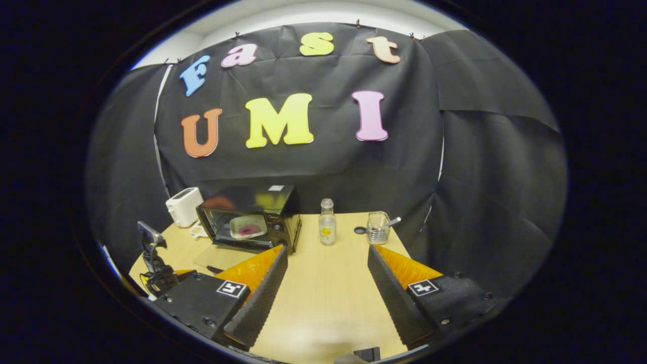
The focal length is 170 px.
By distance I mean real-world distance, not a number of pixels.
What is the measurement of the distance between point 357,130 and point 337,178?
0.29 m

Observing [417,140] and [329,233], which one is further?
[417,140]

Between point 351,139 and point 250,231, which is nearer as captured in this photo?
point 250,231

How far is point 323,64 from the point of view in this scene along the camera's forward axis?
1.983 ft

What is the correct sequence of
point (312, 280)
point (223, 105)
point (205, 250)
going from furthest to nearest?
point (223, 105), point (205, 250), point (312, 280)

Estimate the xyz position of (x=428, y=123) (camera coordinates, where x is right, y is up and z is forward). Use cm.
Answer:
(58.2, 39.8, 68.8)

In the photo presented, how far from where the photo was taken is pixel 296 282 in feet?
1.25

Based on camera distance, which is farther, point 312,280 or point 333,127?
point 333,127

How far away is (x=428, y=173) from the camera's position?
2.588 ft

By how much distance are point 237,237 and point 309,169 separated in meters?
0.50

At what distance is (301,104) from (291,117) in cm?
9.1

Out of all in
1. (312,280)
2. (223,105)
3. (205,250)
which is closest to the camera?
(312,280)

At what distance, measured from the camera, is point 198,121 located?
616 mm

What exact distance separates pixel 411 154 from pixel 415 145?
61mm

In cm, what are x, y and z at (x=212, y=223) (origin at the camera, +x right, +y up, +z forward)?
(-42.7, -16.2, 48.9)

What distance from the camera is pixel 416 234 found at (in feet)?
3.15

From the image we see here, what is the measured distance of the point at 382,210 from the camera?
0.89 m

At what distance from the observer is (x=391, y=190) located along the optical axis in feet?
2.77

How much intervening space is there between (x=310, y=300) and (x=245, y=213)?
337 millimetres

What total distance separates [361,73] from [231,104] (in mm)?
714

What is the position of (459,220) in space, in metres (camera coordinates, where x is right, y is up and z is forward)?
(0.705, -0.200, 0.598)

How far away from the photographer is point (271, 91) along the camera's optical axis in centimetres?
66.2

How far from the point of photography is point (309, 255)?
498mm
